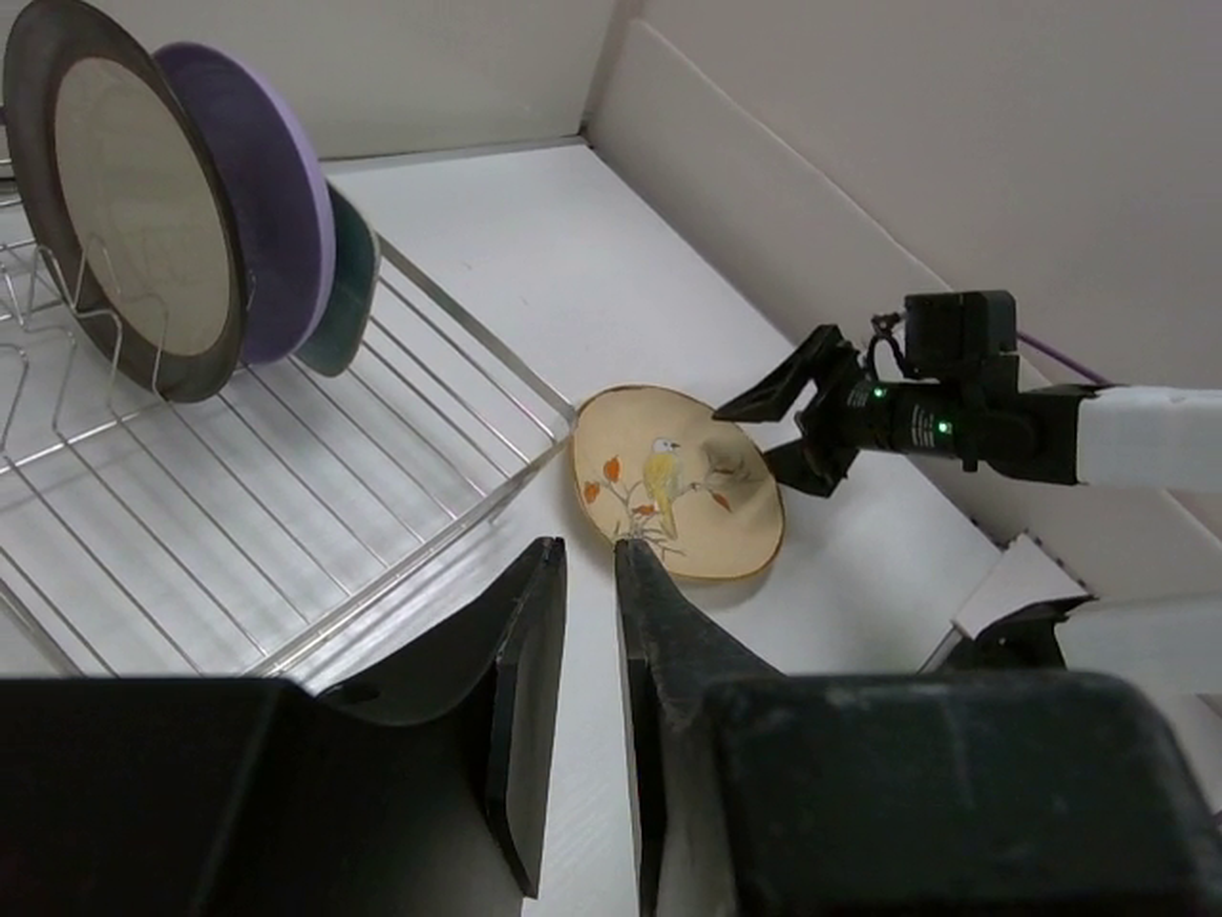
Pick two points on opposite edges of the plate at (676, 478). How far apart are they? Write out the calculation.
Actual span ~ 20.0 cm
Opposite edges: (575, 428), (781, 538)
Span in the image = sqrt((781 - 575)**2 + (538 - 428)**2) = 234 px
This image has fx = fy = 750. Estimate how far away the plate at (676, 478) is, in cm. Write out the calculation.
Distance = focal length * actual span / span in the image = 750 * 20.0 / 234 = 64.1 cm
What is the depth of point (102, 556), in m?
0.428
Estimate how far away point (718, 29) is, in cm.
82.0
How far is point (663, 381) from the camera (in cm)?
72.1
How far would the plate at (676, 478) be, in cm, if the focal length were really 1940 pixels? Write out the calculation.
Distance = focal length * actual span / span in the image = 1940 * 20.0 / 234 = 165.8 cm
